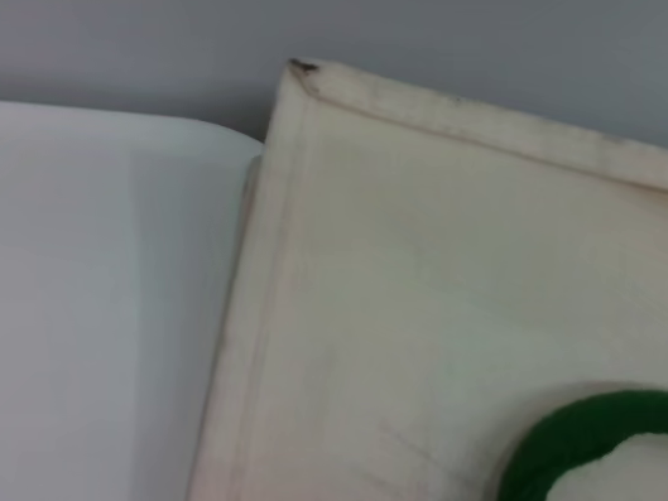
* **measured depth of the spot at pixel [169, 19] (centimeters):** 26.1
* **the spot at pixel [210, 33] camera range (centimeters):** 26.6
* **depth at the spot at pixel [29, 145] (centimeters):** 24.3
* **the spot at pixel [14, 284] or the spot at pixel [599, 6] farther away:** spot at pixel [599, 6]
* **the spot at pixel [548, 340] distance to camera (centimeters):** 24.5
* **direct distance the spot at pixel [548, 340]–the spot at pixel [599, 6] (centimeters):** 13.0
